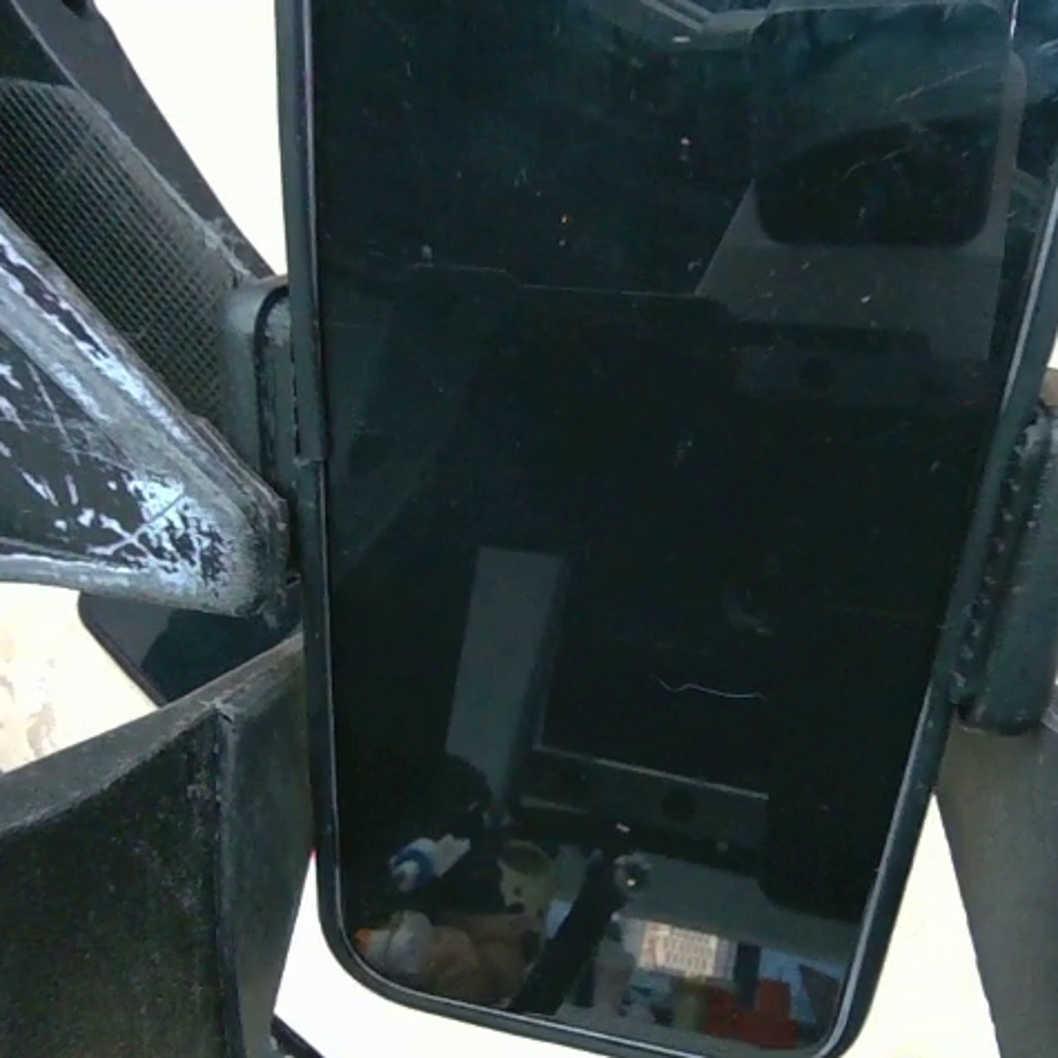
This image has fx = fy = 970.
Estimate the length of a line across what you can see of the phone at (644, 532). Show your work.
Actual span ~ 7.3 cm
Edges: (299, 532), (987, 532)
Apparent span = 987 - 299 = 688 px
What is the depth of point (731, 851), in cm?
11.3
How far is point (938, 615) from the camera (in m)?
0.10
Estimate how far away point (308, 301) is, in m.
0.10
